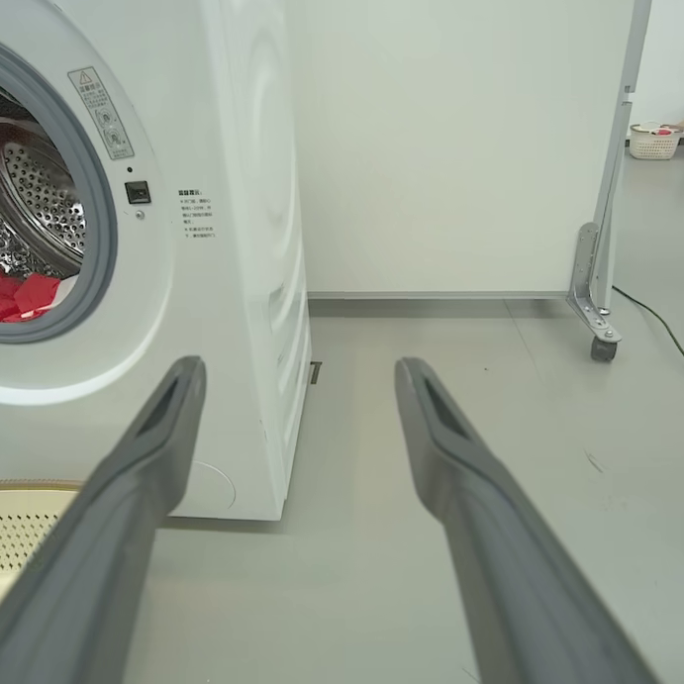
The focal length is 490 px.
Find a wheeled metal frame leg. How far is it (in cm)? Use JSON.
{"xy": [586, 244], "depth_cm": 106.1}
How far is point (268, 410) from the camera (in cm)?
61.1
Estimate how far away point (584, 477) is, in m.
0.76
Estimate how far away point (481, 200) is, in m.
1.05
